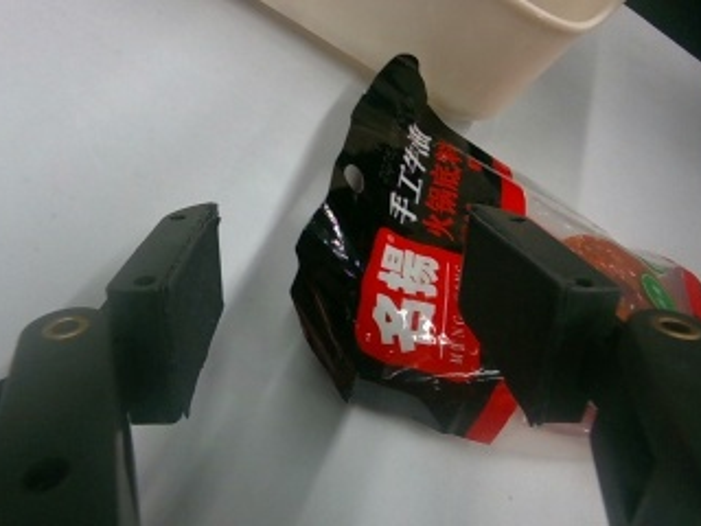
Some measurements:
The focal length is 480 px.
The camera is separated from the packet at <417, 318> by 122mm.
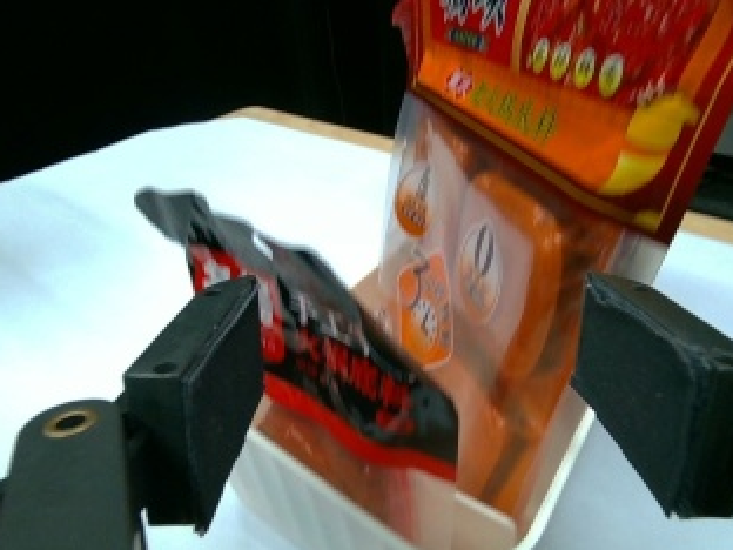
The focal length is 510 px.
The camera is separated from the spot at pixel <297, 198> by 500mm.
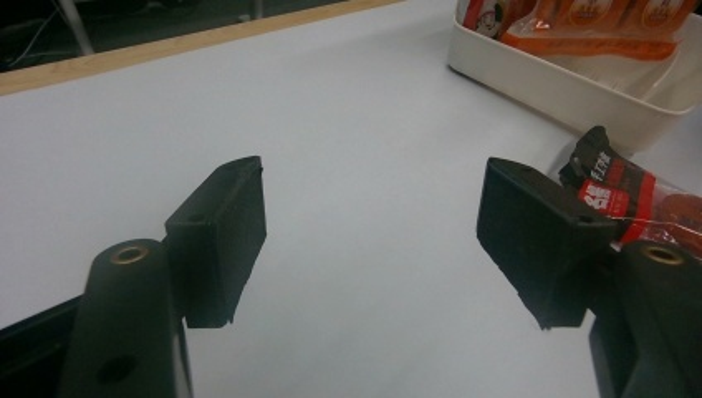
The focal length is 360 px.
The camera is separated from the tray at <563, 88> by 325mm.
